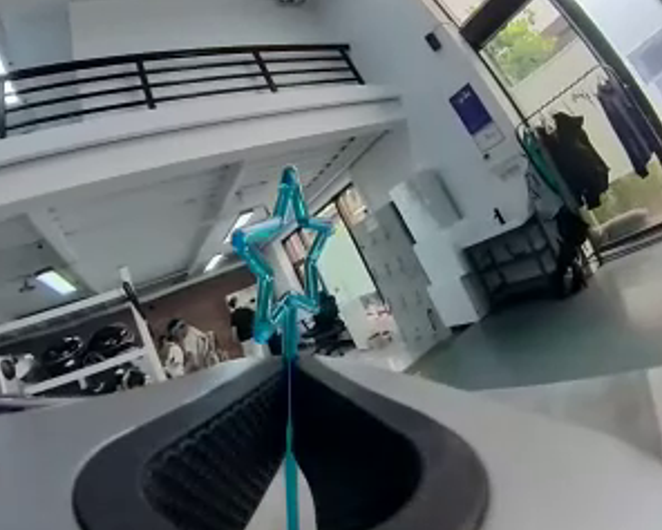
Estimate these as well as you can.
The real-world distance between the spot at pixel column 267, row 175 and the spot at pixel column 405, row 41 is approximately 2.34 meters.
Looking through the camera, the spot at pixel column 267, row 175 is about 4.15 meters away.
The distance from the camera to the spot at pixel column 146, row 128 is 2.16 meters.
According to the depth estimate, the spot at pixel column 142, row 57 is 2.49 meters from the camera.
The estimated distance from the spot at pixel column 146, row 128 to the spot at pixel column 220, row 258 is 3.43 meters.
